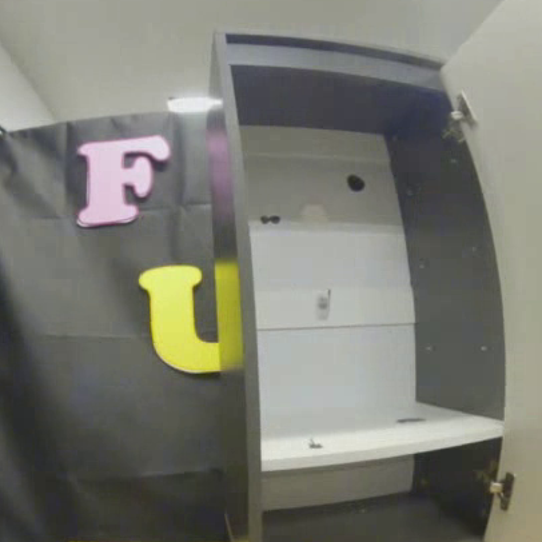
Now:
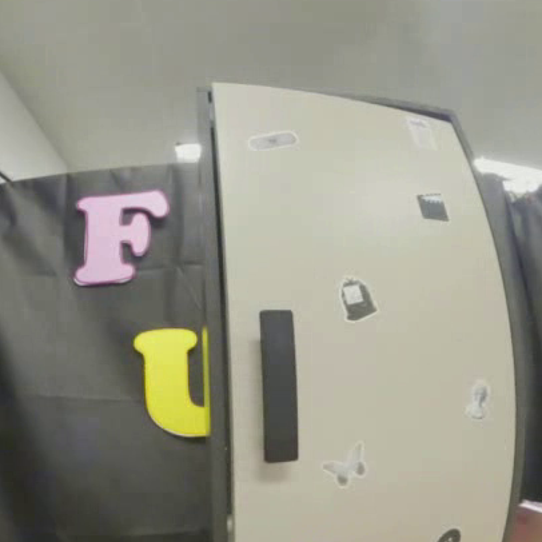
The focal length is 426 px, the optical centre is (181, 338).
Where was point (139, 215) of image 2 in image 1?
[141, 159]
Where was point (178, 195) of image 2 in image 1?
[179, 139]
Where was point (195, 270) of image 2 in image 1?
[201, 209]
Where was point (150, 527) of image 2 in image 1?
[161, 467]
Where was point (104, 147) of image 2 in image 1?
[98, 98]
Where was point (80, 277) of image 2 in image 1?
[83, 218]
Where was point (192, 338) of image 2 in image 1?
[198, 274]
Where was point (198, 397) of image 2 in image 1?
[207, 333]
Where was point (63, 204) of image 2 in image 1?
[64, 151]
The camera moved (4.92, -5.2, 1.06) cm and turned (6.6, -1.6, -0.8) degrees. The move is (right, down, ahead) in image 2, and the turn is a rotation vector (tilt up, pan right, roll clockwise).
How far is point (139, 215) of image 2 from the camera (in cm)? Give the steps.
Match in image 1: (141, 159)
Lens distortion: too large to triangulate
Estimated depth ≈ 125.7 cm
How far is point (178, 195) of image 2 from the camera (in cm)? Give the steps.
Match in image 1: (179, 139)
Lens distortion: too large to triangulate
Estimated depth ≈ 127.1 cm
